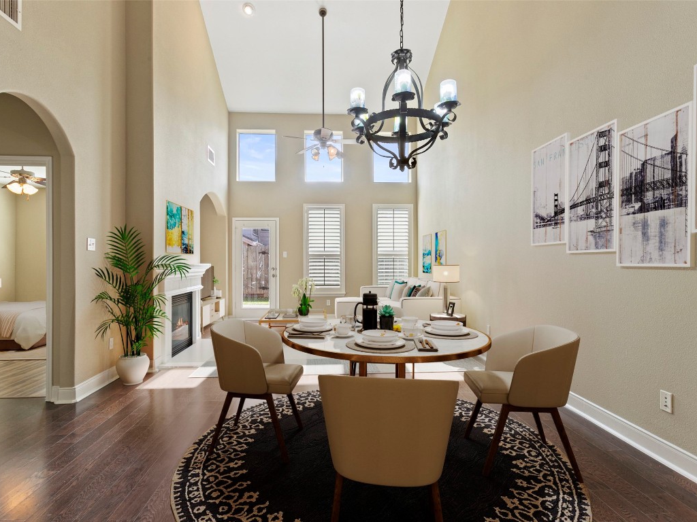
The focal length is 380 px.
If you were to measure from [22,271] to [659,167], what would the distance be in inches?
381

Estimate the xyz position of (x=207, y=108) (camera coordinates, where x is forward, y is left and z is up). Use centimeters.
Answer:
(654, 244, 264)

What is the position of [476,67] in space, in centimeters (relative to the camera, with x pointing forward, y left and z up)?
(512, -172, 260)

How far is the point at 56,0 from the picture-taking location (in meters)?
3.02

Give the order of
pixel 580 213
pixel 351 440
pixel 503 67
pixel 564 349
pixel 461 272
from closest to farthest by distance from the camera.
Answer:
pixel 351 440 < pixel 564 349 < pixel 580 213 < pixel 503 67 < pixel 461 272

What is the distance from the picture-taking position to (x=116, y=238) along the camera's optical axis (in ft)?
12.8

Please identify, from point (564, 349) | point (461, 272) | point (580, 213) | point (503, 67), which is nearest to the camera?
point (564, 349)

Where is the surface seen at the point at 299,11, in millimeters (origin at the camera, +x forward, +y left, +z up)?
(6223, 799, 4089)

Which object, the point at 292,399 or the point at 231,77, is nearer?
the point at 292,399

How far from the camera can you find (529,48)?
12.3 ft

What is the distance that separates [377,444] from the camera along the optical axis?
4.83 ft

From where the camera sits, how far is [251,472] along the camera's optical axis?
2.14m

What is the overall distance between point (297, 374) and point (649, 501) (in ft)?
6.52

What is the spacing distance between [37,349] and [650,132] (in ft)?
22.5

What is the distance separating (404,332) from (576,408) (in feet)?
6.14

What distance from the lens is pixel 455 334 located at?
2.35 metres

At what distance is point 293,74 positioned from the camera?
7.38 metres

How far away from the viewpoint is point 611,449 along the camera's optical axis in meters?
2.46

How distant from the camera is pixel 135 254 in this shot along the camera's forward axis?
410 centimetres

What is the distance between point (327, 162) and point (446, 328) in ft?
21.8

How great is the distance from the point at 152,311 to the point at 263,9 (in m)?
5.22

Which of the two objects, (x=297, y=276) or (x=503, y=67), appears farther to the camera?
(x=297, y=276)
